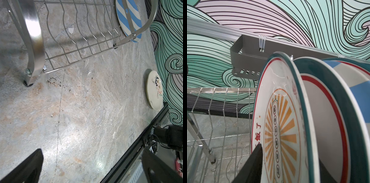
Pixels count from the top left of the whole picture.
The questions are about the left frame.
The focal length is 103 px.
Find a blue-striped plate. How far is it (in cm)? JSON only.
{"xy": [136, 22], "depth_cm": 49.0}
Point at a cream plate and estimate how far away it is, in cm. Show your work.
Position in the image: (154, 90)
Opposite edges: (151, 71), (157, 111)
Size in the image = sqrt((157 - 151)^2 + (111 - 71)^2) = 40 px
Actual size ≈ 20.6 cm
Distance from the camera = focal length * actual size / size in the image = 103 * 20.6 / 40 = 53.0 cm
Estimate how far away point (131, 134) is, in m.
0.401
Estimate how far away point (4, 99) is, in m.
0.174
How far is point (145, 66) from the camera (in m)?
0.529
